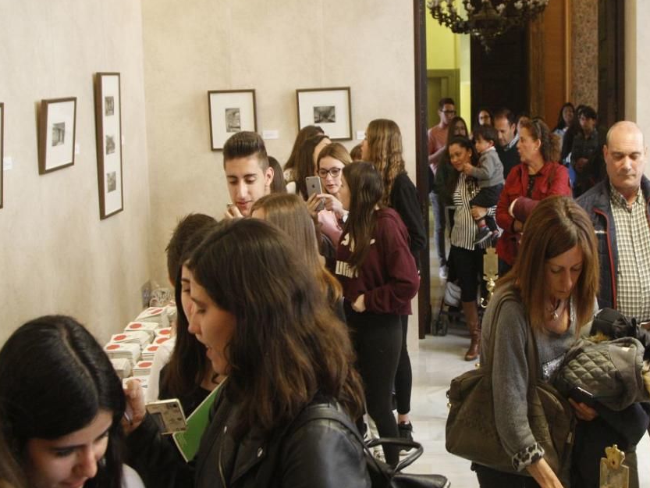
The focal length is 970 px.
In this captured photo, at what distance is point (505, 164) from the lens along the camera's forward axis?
34.8 feet

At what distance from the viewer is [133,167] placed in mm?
8639

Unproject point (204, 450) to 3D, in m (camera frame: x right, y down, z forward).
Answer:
(-0.32, 0.54, 2.54)

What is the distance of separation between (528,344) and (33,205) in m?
3.33

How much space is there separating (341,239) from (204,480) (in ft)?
11.1

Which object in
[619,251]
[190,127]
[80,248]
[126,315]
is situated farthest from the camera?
[190,127]

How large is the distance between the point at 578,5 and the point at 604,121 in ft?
27.8

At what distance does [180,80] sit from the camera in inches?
362

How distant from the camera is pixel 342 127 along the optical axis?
924 cm

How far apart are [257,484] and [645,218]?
9.96ft

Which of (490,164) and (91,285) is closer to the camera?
(91,285)

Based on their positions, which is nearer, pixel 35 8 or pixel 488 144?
pixel 35 8

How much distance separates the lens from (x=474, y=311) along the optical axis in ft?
30.2

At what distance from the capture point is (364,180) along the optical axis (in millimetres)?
5532

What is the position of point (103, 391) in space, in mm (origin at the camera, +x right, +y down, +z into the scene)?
(-475, 316, 2077)

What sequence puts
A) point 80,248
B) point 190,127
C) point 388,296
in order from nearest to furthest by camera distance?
point 388,296
point 80,248
point 190,127

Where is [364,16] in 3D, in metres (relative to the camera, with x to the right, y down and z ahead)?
(0.38, -2.15, 9.17)

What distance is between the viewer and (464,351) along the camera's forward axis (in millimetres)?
9176

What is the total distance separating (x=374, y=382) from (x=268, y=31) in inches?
182

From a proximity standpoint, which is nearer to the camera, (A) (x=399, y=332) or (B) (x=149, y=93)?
(A) (x=399, y=332)

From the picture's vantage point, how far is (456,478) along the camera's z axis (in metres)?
6.15

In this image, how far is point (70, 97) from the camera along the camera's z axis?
248 inches

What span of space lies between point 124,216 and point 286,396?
6123 millimetres
